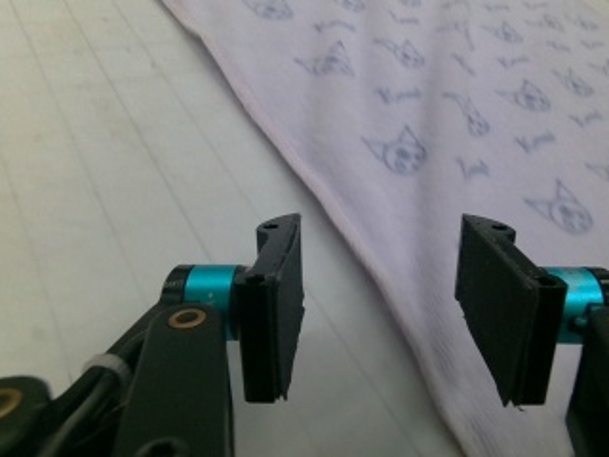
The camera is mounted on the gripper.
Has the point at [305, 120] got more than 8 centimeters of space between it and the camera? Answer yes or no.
yes
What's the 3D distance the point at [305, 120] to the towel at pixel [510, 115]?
11.4 centimeters
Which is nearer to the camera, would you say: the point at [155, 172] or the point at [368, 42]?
the point at [155, 172]
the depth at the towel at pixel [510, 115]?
20.7 centimeters
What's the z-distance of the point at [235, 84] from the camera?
17.8 centimeters
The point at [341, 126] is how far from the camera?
17.5 centimeters
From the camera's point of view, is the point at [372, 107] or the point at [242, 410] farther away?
the point at [372, 107]
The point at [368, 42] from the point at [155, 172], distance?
14.8 centimeters
